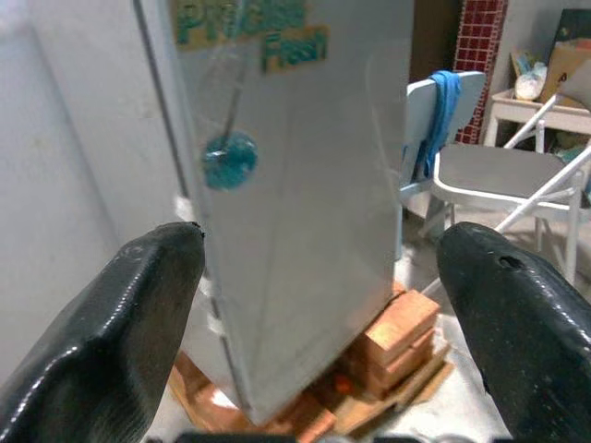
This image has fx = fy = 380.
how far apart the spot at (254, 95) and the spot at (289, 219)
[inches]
7.0
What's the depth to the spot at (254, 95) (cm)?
41.1
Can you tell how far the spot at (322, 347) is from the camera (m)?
0.727
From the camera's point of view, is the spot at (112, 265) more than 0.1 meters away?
no
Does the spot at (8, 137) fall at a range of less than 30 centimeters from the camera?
no
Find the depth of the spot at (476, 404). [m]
0.881
